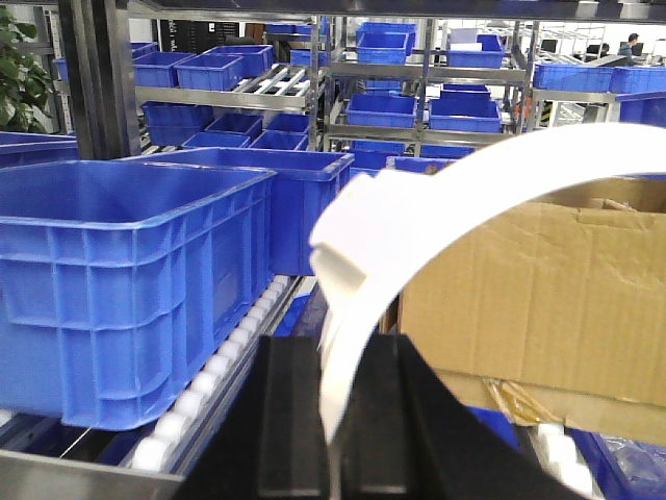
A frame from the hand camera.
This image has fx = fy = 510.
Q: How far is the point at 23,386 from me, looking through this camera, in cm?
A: 40.2 cm.
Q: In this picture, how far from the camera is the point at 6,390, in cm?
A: 40.5 cm.
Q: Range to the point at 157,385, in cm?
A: 41.1 cm.
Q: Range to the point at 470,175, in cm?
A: 10.0 cm.
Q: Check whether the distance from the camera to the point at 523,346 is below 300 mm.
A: Nope.
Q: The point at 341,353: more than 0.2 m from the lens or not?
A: Nope.
